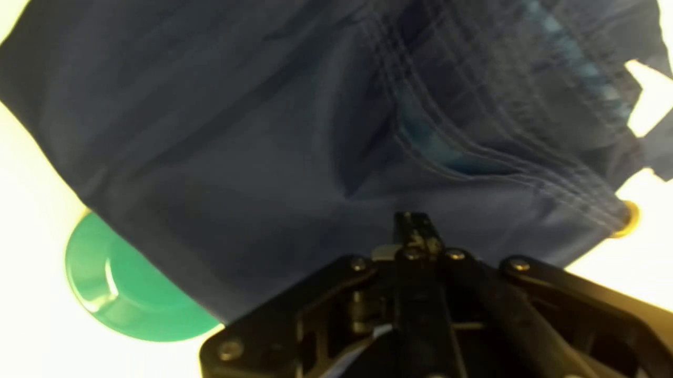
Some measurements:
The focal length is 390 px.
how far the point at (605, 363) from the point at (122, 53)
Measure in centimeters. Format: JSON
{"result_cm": 21.2}
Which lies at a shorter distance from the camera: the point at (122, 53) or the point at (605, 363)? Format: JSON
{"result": "point at (605, 363)"}
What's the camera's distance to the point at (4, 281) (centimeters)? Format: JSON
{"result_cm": 23.8}
